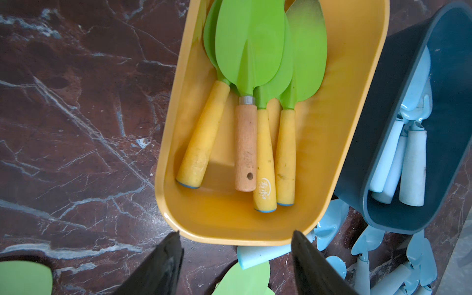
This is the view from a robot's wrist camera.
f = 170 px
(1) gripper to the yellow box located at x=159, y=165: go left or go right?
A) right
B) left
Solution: B)
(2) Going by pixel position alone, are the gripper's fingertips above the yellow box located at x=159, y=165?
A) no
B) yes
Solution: A)
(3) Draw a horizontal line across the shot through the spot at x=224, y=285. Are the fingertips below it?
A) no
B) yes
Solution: A)
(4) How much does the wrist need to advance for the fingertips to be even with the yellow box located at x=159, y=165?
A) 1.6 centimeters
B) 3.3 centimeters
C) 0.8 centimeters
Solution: B)
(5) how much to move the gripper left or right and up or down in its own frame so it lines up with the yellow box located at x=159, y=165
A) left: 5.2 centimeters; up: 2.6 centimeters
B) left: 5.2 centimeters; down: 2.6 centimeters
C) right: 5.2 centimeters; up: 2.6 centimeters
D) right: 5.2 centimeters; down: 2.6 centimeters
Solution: A)
